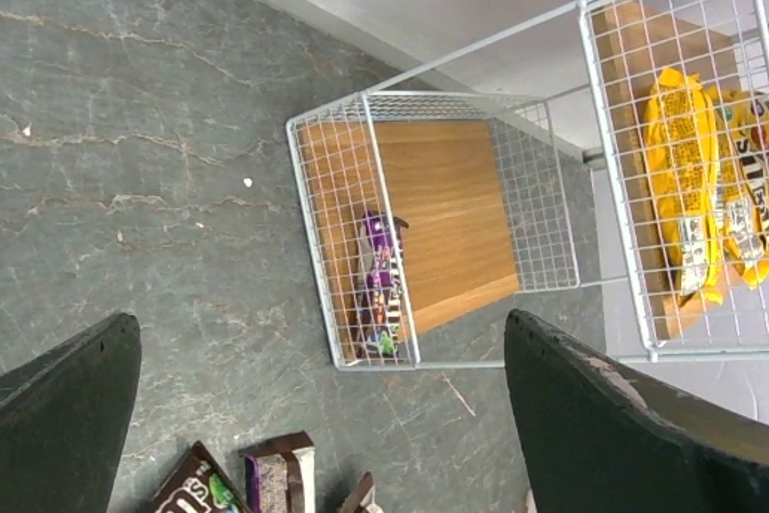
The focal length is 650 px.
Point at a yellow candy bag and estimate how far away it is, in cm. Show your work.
Location: (677, 136)
Edge pixels: (672, 68), (693, 293)
Apparent size = sqrt((693 - 672)^2 + (293 - 68)^2) = 226 px
Actual size: about 11.8 cm
Distance = focal length * actual size / apparent size = 650 * 11.8 / 226 = 33.9 cm
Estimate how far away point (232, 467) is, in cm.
42.9
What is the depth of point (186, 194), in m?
0.432
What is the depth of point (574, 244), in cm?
86.0
